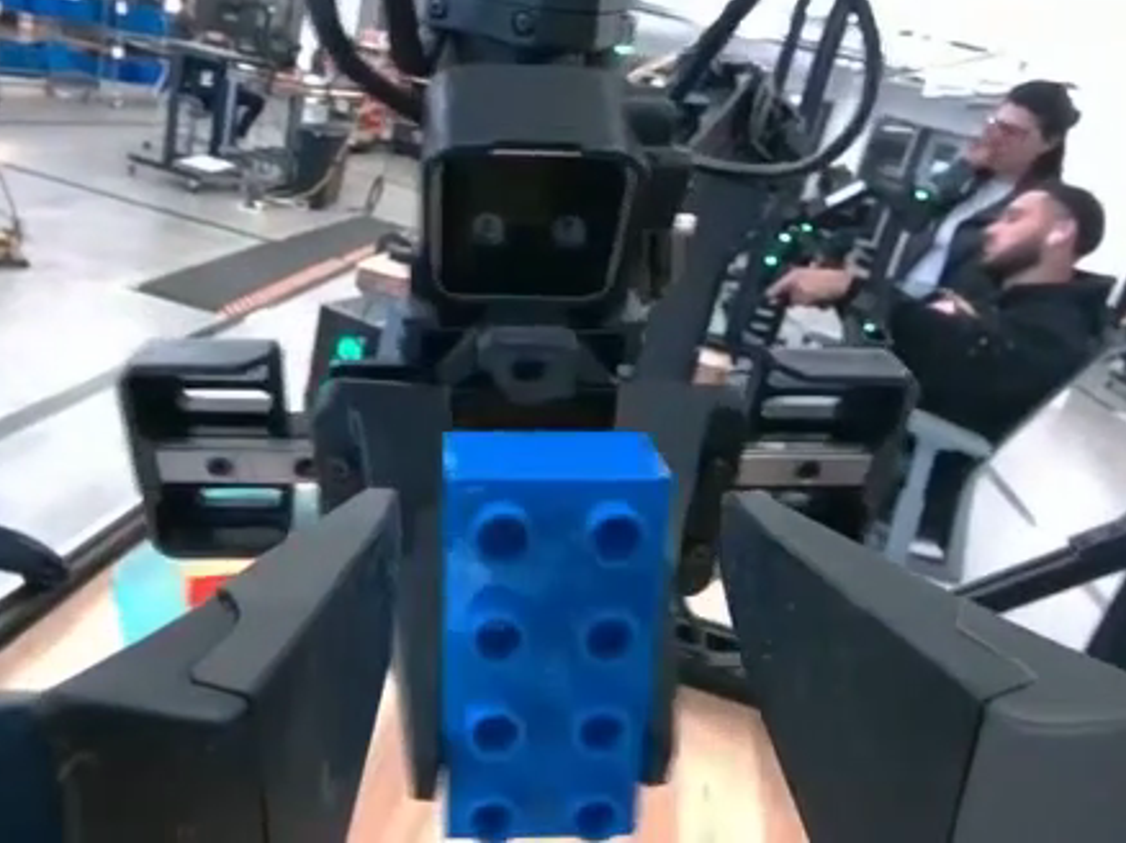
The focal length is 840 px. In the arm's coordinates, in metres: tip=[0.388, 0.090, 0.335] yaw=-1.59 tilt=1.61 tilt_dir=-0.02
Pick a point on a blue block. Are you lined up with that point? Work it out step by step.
Blue block: pixel (554, 494)
Spot straight below the gripper: (576, 532)
Gap right in the image ≈ -0.004 m
Gap up in the image ≈ -0.001 m
Image right, in the arm's axes = (cos(yaw), sin(yaw)) = (cos(-1.59), sin(-1.59)) = (-0.019, -1.000)
Image up, in the arm's axes = (-sin(yaw), cos(yaw)) = (1.000, -0.019)
Move = gap right · image right + gap up · image up = -0.004 · (-0.019, -1.000) + (-0.001) · (1.000, -0.019) = (-0.001, 0.004) m
New position = tip + move = (0.388, 0.090) + (-0.001, 0.004) = (0.387, 0.094) m
Length of the move = √((-0.001)² + 0.004²) = 0.004 m
Lined up (within 0.02 m)? 0.004 < 0.02, so yes
